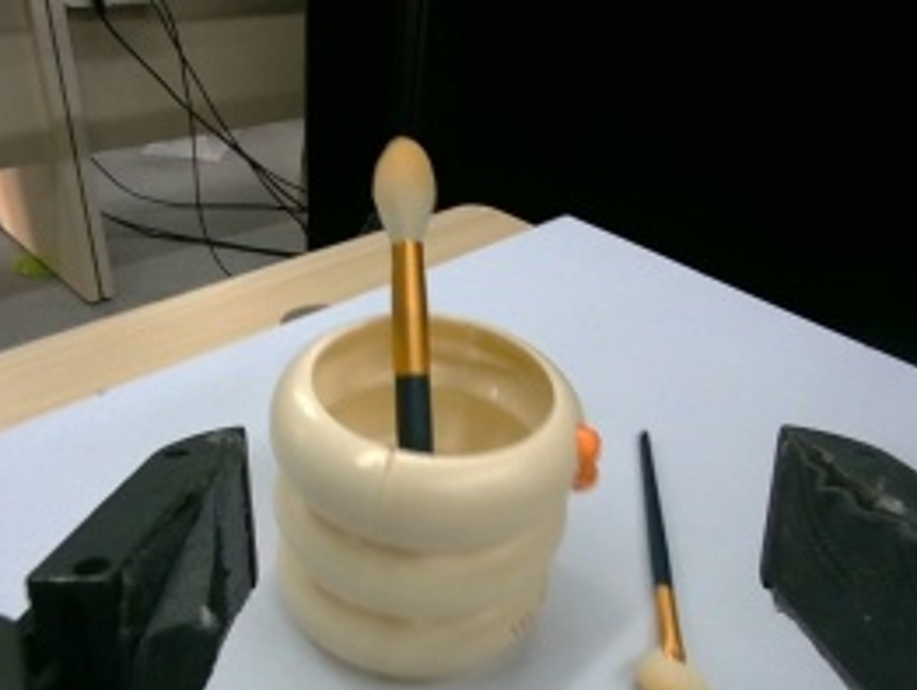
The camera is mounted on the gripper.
Can you tell how far the far-off cream pot is from the camera in mm? -> 217 mm, roughly.
Can you tell how far the gold-handled brush seen at x=404, y=169 is from the camera in mm? -> 261 mm, roughly.
Check whether the width of the far-off cream pot is under 200 mm. -> Yes.
